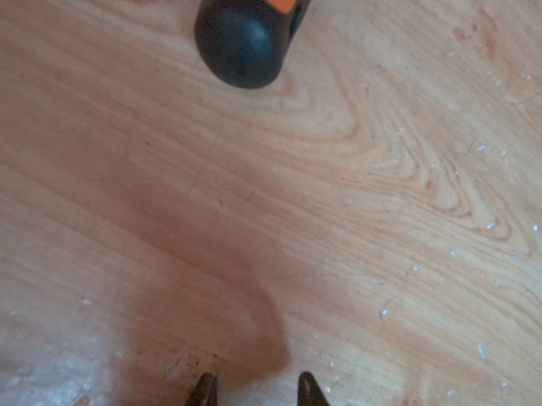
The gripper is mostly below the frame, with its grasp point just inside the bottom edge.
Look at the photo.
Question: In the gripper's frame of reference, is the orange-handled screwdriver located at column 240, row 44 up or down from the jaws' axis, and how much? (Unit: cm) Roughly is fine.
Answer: Up by 10 centimetres.

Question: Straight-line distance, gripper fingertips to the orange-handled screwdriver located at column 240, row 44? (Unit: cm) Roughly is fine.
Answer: 10 centimetres.

